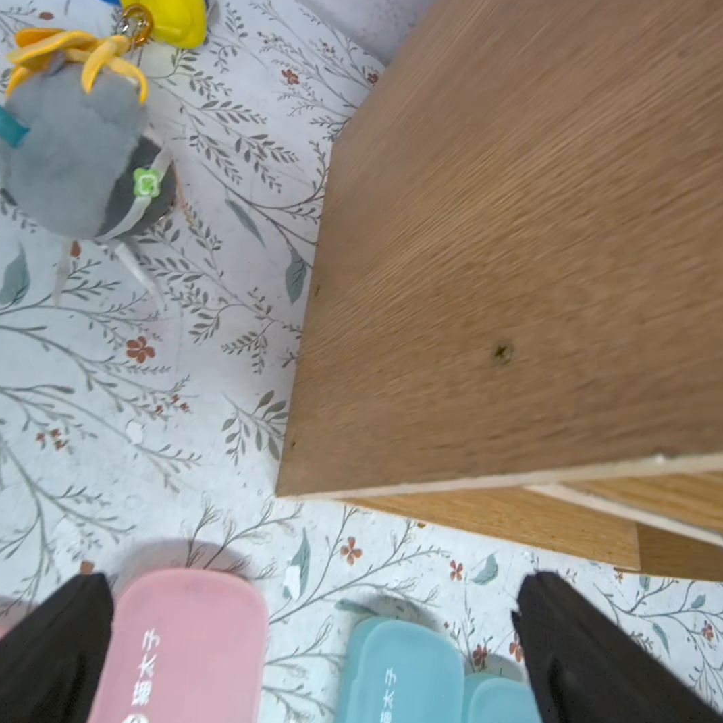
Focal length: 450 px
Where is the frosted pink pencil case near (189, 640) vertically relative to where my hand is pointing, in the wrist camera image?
Down by 4.5 inches

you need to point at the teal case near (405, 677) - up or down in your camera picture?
Down

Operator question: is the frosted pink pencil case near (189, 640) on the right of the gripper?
No

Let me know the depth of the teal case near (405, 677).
9.8 inches

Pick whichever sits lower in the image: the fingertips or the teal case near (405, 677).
The teal case near (405, 677)

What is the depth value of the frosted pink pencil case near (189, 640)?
8.0 inches

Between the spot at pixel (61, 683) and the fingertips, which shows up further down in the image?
The spot at pixel (61, 683)

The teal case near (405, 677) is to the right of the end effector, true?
Yes

